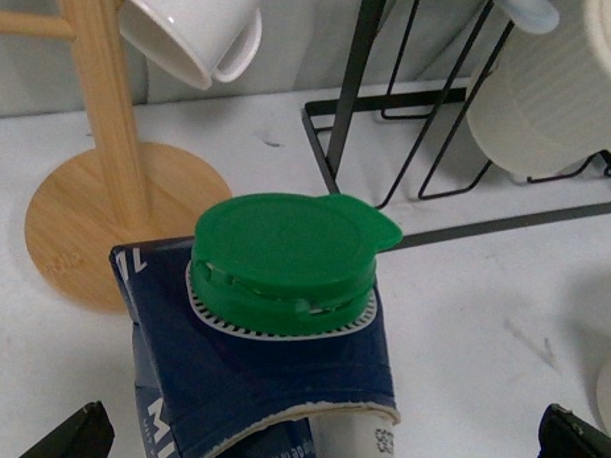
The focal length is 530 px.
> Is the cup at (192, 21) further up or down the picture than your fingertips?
Up
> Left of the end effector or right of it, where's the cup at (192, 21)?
Left
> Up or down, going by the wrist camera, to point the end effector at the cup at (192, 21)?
Up
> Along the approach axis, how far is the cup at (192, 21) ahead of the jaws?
16.3 cm
